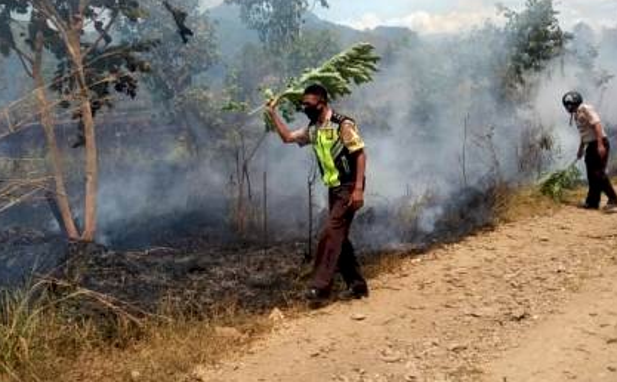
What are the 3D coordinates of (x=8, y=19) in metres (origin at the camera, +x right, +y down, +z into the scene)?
(-3.75, -2.14, 7.87)

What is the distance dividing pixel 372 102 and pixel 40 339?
1280cm

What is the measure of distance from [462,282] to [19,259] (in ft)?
19.2

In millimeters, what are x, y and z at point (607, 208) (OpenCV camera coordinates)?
(3889, 222, 7828)

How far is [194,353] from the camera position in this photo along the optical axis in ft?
14.0

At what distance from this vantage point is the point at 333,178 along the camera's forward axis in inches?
202

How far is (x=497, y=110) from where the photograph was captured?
1342cm

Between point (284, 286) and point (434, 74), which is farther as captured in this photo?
point (434, 74)

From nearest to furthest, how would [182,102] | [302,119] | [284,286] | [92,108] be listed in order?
[284,286], [92,108], [302,119], [182,102]

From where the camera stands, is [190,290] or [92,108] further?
[92,108]

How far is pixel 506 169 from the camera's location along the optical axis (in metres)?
10.9

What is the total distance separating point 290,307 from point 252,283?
45.0 inches

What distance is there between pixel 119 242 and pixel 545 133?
7.22m

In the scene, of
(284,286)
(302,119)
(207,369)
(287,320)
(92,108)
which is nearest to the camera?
(207,369)

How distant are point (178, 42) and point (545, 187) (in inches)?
768

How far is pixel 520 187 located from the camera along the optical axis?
9.12 m

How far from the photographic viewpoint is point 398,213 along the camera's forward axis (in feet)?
27.5

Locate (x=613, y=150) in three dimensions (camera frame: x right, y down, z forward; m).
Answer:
(6.28, -0.84, 12.38)

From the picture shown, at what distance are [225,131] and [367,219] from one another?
1324cm

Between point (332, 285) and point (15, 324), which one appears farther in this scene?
point (332, 285)

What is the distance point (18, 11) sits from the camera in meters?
7.89

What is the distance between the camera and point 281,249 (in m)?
7.66

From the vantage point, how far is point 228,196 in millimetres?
11510
